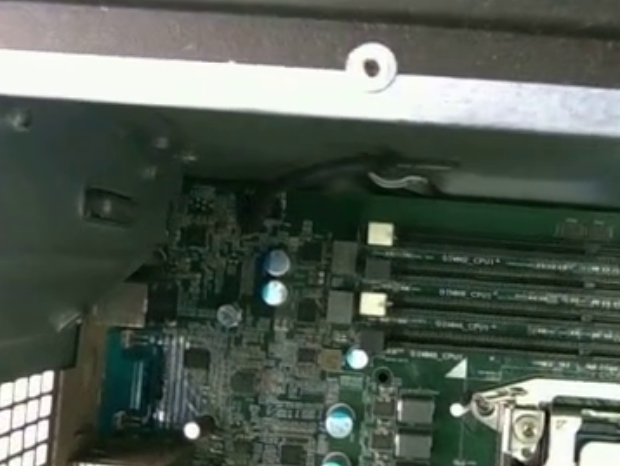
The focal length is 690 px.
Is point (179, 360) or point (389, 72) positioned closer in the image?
point (389, 72)

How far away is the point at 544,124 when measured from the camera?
0.219 feet

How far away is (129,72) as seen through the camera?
7.2 centimetres

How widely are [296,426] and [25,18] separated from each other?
16.5cm

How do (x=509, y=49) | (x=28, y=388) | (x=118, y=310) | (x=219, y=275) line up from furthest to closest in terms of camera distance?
(x=219, y=275)
(x=118, y=310)
(x=28, y=388)
(x=509, y=49)

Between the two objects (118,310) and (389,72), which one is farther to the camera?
(118,310)

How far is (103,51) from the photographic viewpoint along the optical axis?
0.072 meters

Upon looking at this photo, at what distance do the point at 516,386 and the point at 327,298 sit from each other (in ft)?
0.211

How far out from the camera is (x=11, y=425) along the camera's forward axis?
0.170 meters

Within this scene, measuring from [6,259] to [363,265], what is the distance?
0.386 ft

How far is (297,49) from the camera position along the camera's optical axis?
0.070m

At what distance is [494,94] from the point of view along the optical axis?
0.221 ft

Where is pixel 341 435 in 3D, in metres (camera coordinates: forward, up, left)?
(0.205, -0.060, -0.010)

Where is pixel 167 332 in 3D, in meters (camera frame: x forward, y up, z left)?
(0.222, -0.031, 0.044)

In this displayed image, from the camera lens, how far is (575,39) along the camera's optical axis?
0.066m

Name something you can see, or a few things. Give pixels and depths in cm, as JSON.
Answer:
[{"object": "green board", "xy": [231, 372], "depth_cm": 21.9}]

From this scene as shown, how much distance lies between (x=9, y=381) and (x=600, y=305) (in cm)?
16.2

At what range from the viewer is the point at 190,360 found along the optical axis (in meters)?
0.219
